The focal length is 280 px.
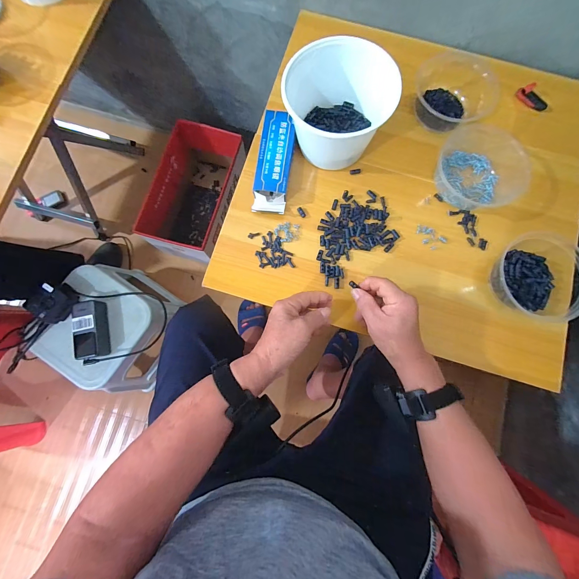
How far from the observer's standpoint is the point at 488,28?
0.507 metres

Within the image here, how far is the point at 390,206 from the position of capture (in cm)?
48.8

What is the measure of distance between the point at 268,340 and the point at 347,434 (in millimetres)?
266

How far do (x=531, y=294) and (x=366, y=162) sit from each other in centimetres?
34.2

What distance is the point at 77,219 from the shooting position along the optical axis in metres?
1.028

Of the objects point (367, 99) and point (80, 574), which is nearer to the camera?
point (80, 574)

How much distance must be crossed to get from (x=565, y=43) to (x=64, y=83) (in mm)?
945

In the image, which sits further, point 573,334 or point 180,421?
point 573,334

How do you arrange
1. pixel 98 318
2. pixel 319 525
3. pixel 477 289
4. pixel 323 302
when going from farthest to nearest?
pixel 98 318 → pixel 477 289 → pixel 323 302 → pixel 319 525

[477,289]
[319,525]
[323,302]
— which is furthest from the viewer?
[477,289]

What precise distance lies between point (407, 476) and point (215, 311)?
1.360 feet

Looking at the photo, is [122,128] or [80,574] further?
[122,128]

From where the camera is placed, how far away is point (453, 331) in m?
0.474

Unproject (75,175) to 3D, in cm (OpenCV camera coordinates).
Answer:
(-64.7, -34.6, 83.8)

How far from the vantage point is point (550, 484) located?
0.751 metres

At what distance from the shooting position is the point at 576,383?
28.39 inches

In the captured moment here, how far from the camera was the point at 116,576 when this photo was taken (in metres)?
0.228

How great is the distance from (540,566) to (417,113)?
25.16 inches

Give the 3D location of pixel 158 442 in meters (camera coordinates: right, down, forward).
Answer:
(-0.131, 0.152, 0.281)

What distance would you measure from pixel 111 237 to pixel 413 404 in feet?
3.588

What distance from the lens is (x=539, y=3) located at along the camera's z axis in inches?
18.06

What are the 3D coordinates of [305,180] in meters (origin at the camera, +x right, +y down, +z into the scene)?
(0.028, -0.195, 0.496)

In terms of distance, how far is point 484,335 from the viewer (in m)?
0.470
